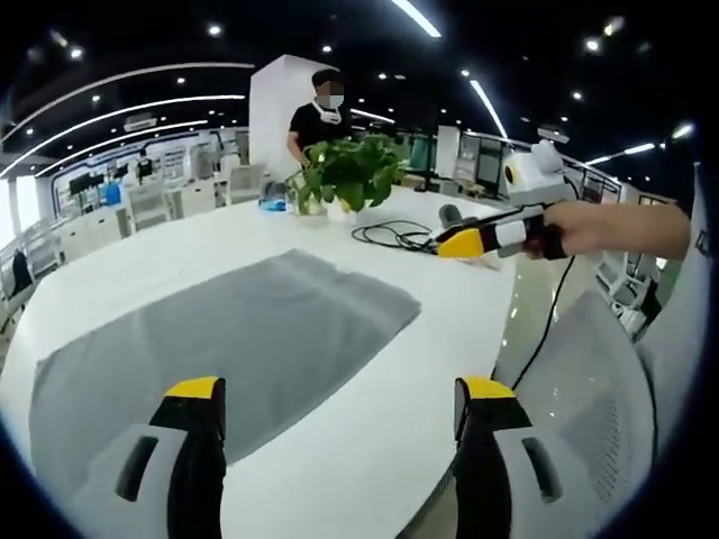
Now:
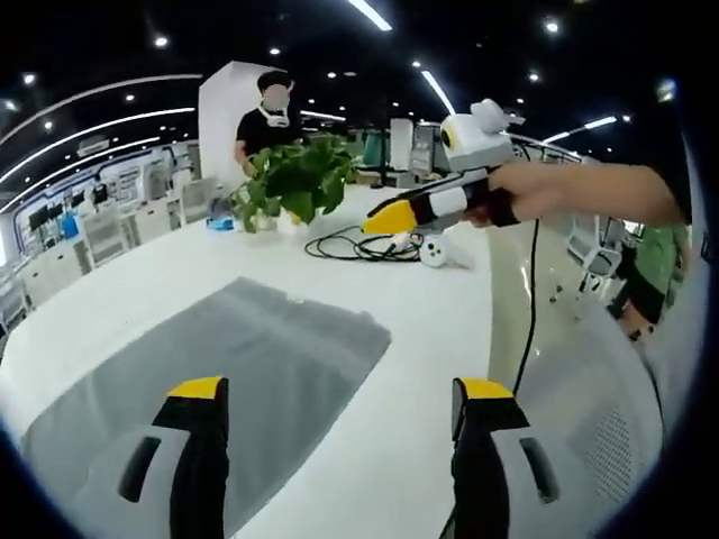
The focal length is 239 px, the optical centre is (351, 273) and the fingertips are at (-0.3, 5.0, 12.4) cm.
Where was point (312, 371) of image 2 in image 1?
[353, 323]
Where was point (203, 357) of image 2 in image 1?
[255, 306]
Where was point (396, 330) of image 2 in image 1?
[426, 305]
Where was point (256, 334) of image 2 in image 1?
[308, 291]
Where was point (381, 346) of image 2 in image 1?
[412, 313]
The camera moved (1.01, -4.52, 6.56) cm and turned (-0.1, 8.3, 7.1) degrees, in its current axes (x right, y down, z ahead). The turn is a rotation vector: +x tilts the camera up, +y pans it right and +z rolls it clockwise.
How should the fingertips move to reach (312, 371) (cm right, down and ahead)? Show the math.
Same point in image 1: (353, 323)
Lens distortion: too large to triangulate
Estimated depth ≈ 27.6 cm
Right of the camera ≈ -4.8 cm
Down from the camera ≈ 12.1 cm
Offset = (right, down, depth) − fingertips = (-4.8, 12.1, 27.6) − (-0.3, 5.0, 12.4) = (-4.5, 7.1, 15.2) cm
Between the fingers? no
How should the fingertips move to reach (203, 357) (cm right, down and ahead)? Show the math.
Same point in image 1: (255, 306)
Lens distortion: too large to triangulate
Estimated depth ≈ 27.7 cm
Right of the camera ≈ -21.0 cm
Down from the camera ≈ 12.0 cm
Offset = (right, down, depth) − fingertips = (-21.0, 12.0, 27.7) − (-0.3, 5.0, 12.4) = (-20.7, 7.0, 15.3) cm
Between the fingers? no
